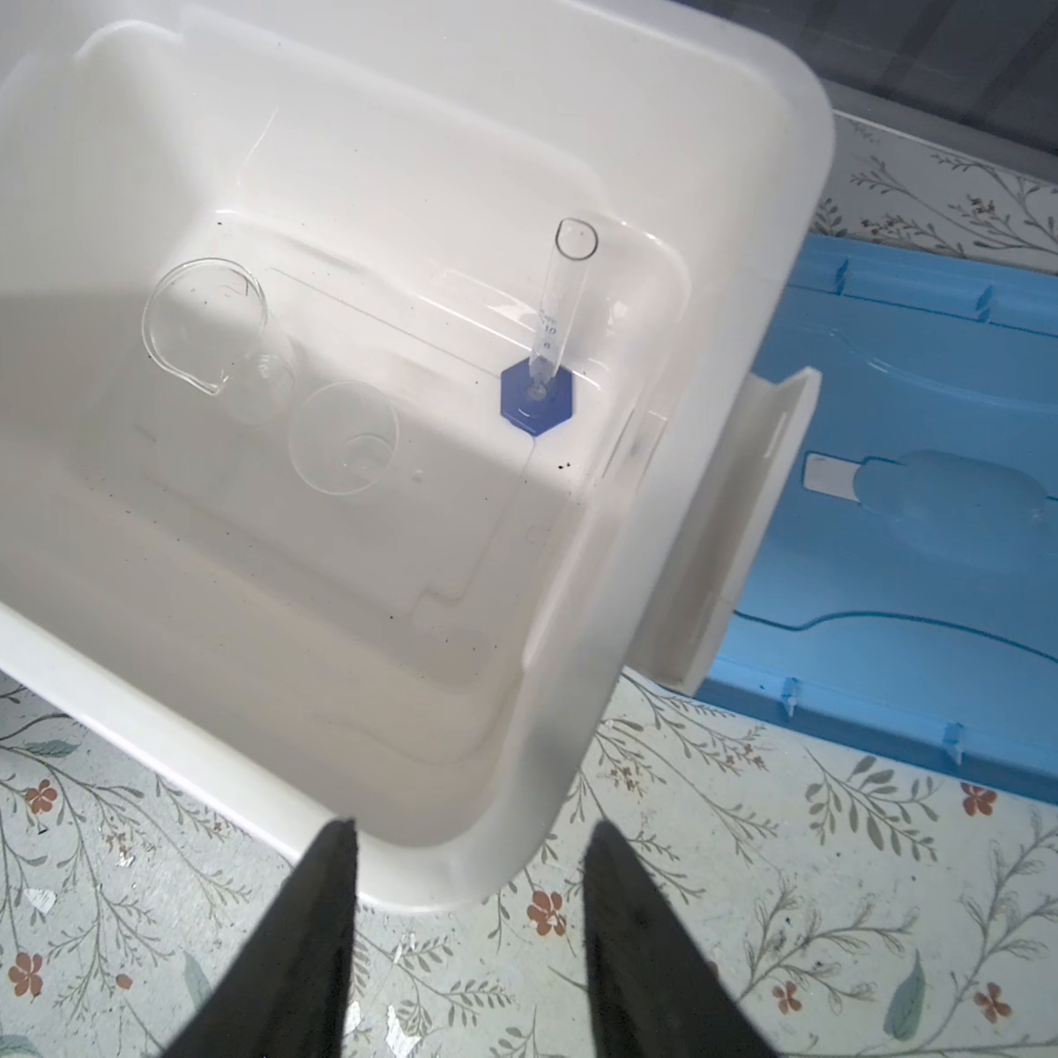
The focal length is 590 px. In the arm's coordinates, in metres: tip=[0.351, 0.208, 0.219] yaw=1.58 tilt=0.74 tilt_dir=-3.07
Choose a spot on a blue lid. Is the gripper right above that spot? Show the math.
Blue lid: pixel (1028, 413)
Going straight down, the gripper lands at: (473, 811)
Gap right in the picture ≈ 0.285 m
Gap up in the picture ≈ 0.154 m
Picture right, in the arm's axes = (cos(yaw), sin(yaw)) = (cos(1.58), sin(1.58)) = (-0.009, 1.000)
Picture up, in the arm's axes = (-sin(yaw), cos(yaw)) = (-1.000, -0.009)
Move = gap right × picture right + gap up × picture up = 0.285 × (-0.009, 1.000) + 0.154 × (-1.000, -0.009) = (-0.157, 0.284) m
New position = tip + move = (0.351, 0.208) + (-0.157, 0.284) = (0.194, 0.492) m
Distance to move = √((-0.157)² + 0.284²) = 0.325 m
Lined up (within 0.02 m)? 0.325 ≥ 0.02, so no
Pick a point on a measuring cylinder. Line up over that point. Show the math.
Measuring cylinder: pixel (556, 311)
Going straight down, the gripper lands at: (473, 811)
Gap right in the picture ≈ 0.031 m
Gap up in the picture ≈ 0.162 m
Picture right, in the arm's axes = (cos(yaw), sin(yaw)) = (cos(1.58), sin(1.58)) = (-0.009, 1.000)
Picture up, in the arm's axes = (-sin(yaw), cos(yaw)) = (-1.000, -0.009)
Move = gap right × picture right + gap up × picture up = 0.031 × (-0.009, 1.000) + 0.162 × (-1.000, -0.009) = (-0.162, 0.030) m
New position = tip + move = (0.351, 0.208) + (-0.162, 0.030) = (0.189, 0.238) m
Distance to move = √((-0.162)² + 0.030²) = 0.165 m
Lined up before the move (within 0.02 m)? 0.165 ≥ 0.02, so no
